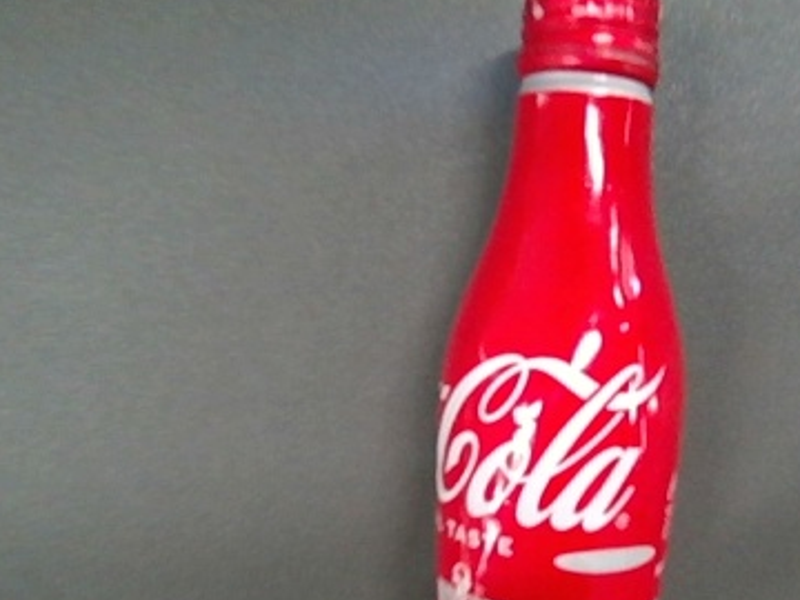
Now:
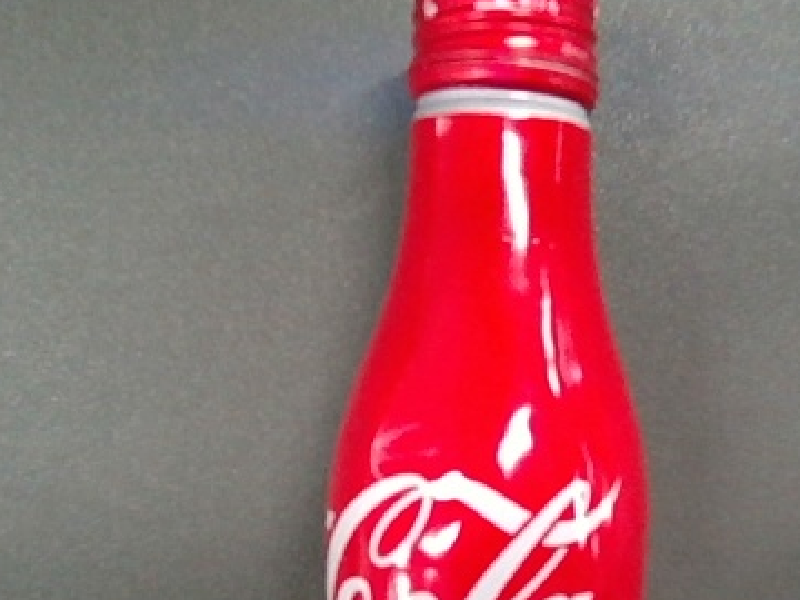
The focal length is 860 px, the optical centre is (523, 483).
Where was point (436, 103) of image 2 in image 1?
[538, 82]
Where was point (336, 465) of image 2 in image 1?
[449, 351]
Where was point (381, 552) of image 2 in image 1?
[487, 411]
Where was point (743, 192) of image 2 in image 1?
[763, 149]
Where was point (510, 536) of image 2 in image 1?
[583, 401]
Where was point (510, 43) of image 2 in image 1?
[596, 39]
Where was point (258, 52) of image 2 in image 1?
[384, 33]
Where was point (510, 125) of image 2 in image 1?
[592, 100]
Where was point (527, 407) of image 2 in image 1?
[599, 308]
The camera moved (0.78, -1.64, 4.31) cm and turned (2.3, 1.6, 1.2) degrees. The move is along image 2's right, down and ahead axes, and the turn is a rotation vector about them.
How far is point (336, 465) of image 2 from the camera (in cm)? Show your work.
Same point in image 1: (449, 351)
Lens distortion: small
Corrected for the turn = (449, 351) rotated by (-2.3, -1.6, -1.2) degrees = (423, 388)
Parallax in x = 423 - 336 = 87 px
Pixels from centre = 423 - 523 = -100 px
Depth = (focal length * move right - pixels from centre * move ahead) / parallax = (860 * 0.78 - (-100) * 4.31) / 87 = (670.8 - (-431)) / 87 = 1101.8 / 87 = 12.7 cm
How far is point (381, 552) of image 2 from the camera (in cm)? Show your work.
Same point in image 1: (487, 411)
Lens distortion: small
Corrected for the turn = (487, 411) rotated by (-2.3, -1.6, -1.2) degrees = (462, 447)
Parallax in y = 447 - 552 = -105 px
Pixels from centre = 447 - 483 = -36 px
Depth = (focal length * move down - pixels from centre * move ahead) / parallax = (860 * (-1.64) - (-36) * 4.31) / (-105) = (-1410.4 - (-155.16)) / (-105) = -1255.24 / (-105) = 12.0 cm
